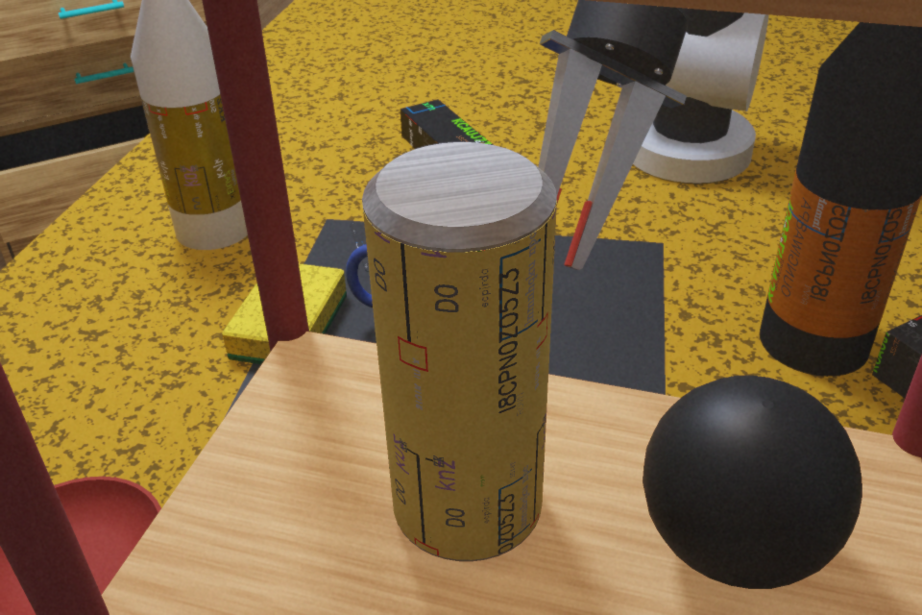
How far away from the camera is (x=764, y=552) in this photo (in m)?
0.267

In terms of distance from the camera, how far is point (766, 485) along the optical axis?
0.263 metres

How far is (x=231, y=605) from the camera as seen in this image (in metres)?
0.302

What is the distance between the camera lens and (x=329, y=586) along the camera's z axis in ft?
1.008

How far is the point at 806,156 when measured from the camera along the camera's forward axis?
66.1cm

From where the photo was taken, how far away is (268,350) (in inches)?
29.49

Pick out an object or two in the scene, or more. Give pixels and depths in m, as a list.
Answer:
- can [463, 341]: 0.250 m

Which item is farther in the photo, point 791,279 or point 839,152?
point 791,279

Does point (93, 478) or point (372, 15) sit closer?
point (93, 478)

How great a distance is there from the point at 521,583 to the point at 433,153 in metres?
0.145

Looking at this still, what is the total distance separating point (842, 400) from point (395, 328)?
0.559m

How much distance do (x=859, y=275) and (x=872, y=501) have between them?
1.265ft

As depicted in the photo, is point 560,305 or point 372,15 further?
point 372,15

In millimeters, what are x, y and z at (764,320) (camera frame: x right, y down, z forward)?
(250, 11, 761)

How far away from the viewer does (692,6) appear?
126 millimetres

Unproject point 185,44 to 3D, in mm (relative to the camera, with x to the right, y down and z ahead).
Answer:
(-234, -223, 786)

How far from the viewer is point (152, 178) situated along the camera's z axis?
1.013 metres

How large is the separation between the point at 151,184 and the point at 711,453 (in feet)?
2.803
